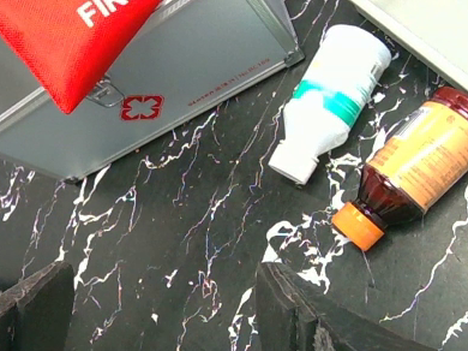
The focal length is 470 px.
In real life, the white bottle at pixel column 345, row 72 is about 10.2 cm long.
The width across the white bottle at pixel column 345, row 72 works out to 4.2 cm.
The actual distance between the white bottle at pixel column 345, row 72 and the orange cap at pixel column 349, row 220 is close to 9.3 cm.
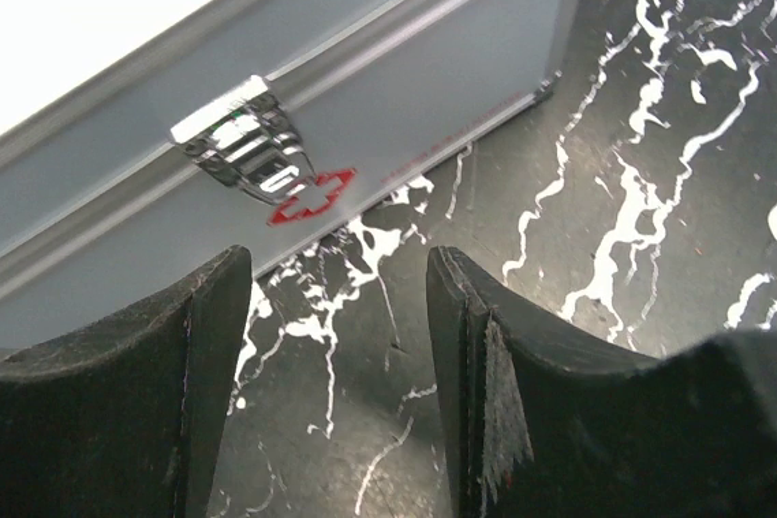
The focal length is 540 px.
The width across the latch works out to 2.7 cm.
